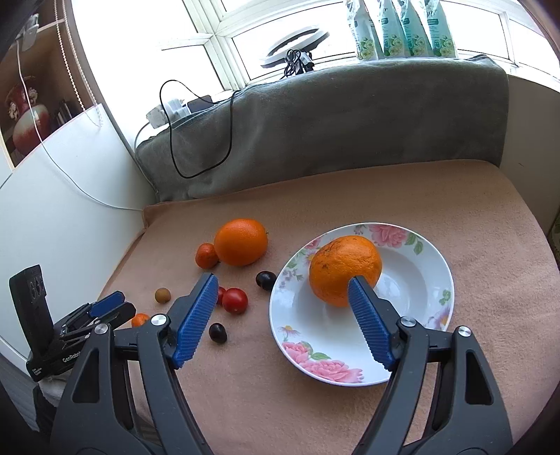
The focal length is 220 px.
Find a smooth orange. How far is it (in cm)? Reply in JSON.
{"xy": [349, 256], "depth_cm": 17.1}
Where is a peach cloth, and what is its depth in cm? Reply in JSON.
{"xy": [251, 403], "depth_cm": 15.1}
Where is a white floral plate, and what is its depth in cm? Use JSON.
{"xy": [319, 337], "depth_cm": 18.0}
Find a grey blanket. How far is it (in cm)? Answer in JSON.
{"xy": [380, 112], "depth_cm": 27.1}
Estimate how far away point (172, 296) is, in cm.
30.2
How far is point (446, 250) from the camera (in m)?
0.196
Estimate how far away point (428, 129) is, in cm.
26.1
